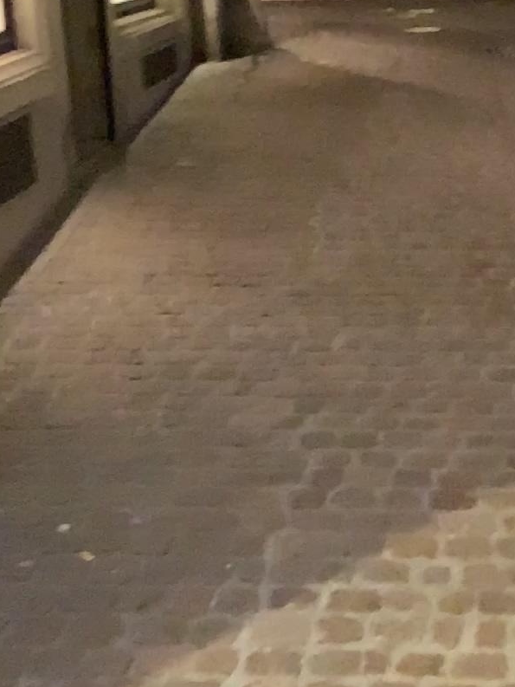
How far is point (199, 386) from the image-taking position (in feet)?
11.9

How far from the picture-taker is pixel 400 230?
16.4ft

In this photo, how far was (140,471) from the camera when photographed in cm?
316

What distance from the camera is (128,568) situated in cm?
274

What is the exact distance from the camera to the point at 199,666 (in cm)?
240
